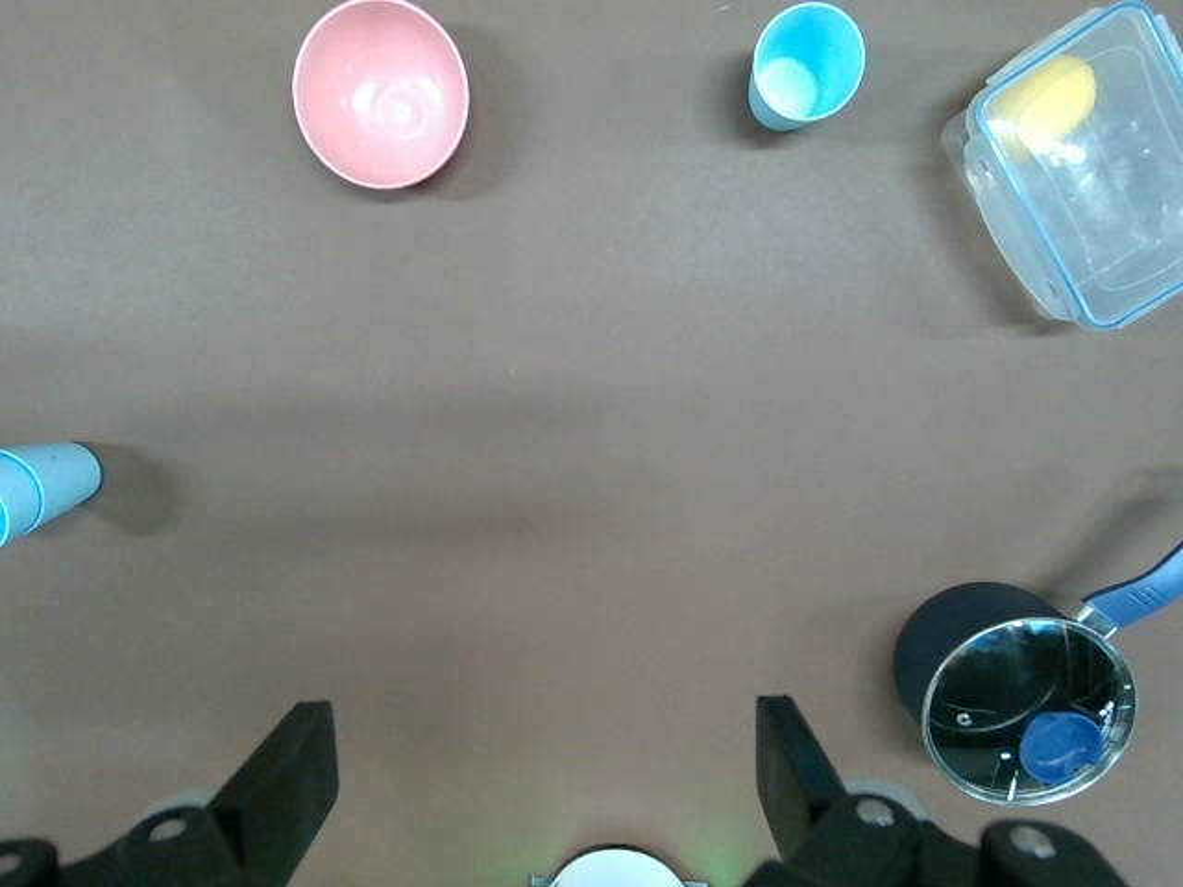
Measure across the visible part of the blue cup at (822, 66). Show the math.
Real size ≈ 8.5 cm
Endpoints: (753, 66), (864, 66)
Apparent size = 864 − 753 = 111 px
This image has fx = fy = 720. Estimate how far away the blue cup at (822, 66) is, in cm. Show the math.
Depth = focal length × real size / apparent size = 720 × 8.5 / 111 = 55.1 cm
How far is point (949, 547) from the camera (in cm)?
64.1
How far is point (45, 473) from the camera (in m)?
0.58
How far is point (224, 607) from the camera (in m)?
0.69
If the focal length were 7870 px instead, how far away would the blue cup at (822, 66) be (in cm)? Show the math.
Depth = focal length × real size / apparent size = 7870 × 8.5 / 111 = 602.7 cm
